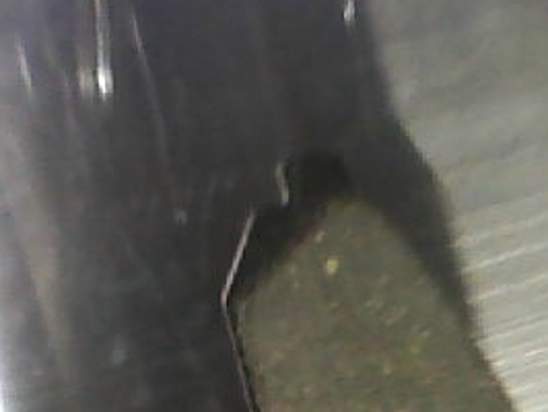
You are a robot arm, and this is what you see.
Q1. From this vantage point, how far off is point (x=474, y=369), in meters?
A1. 0.143 meters

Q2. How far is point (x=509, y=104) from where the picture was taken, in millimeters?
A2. 161 millimeters

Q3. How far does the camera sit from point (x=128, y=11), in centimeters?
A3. 15.7 centimeters

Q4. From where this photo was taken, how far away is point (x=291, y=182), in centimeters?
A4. 15.5 centimeters

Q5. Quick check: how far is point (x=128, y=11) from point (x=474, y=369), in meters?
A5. 0.075 meters

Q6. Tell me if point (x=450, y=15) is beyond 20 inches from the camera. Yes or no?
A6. No

